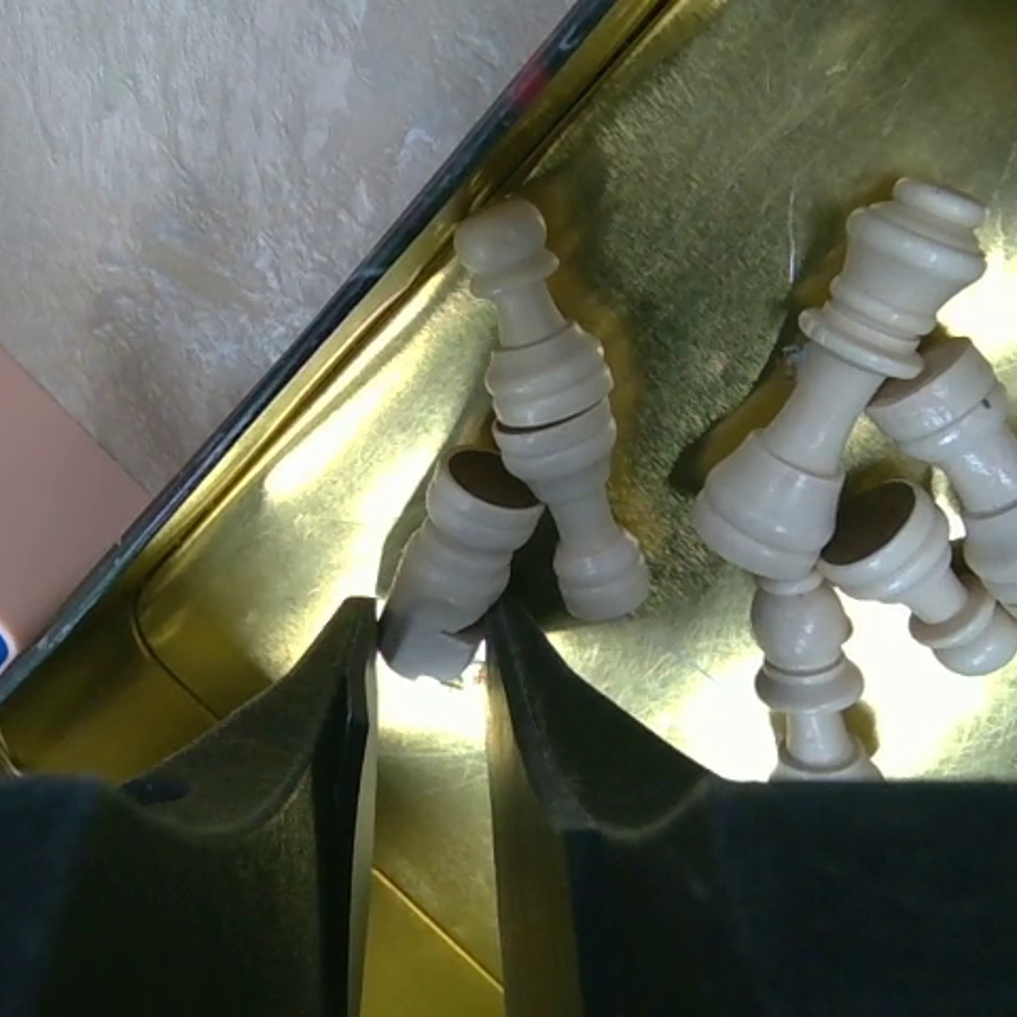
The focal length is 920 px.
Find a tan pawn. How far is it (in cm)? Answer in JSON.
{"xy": [810, 679], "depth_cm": 12.7}
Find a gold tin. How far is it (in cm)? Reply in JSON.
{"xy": [727, 117], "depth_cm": 11.2}
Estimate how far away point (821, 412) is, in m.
0.110
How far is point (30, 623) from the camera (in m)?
0.137
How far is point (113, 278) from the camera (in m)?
0.153
